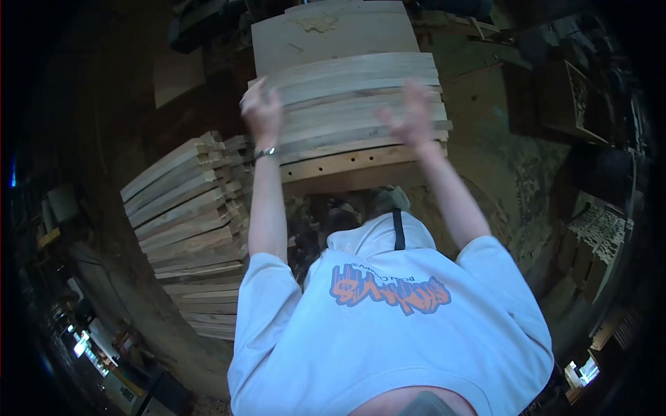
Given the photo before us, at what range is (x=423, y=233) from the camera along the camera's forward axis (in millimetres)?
503

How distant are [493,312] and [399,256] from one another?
217 millimetres

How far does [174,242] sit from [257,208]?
0.390 m

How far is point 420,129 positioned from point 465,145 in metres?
1.074

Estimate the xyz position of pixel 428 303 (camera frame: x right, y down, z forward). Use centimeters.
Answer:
(12.3, 12.7, 25.2)

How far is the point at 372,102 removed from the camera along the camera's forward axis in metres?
0.444

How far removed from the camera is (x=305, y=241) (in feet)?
3.154

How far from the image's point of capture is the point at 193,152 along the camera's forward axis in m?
0.421

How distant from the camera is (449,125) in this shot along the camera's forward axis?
45.1 centimetres

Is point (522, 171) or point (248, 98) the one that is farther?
point (522, 171)

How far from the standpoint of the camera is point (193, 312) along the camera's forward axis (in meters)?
0.605

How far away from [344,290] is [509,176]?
1.689 m

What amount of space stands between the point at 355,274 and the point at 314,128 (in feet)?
1.097

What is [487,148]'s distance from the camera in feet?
3.873

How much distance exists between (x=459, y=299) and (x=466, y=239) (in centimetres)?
14.6

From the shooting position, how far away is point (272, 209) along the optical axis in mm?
373

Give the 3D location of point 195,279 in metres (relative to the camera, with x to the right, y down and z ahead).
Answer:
(-0.454, 0.219, 0.545)

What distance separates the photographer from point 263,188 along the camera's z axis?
37.0cm

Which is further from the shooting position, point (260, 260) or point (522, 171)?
point (522, 171)

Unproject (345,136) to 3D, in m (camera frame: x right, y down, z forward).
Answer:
(0.017, -0.170, 0.471)
